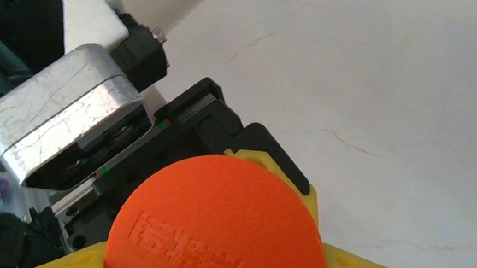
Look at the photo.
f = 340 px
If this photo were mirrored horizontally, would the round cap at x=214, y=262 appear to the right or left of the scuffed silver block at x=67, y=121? left
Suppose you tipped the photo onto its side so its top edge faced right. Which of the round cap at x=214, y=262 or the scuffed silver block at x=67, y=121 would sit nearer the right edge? the scuffed silver block
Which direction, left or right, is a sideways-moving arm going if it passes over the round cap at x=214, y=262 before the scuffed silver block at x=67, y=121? left
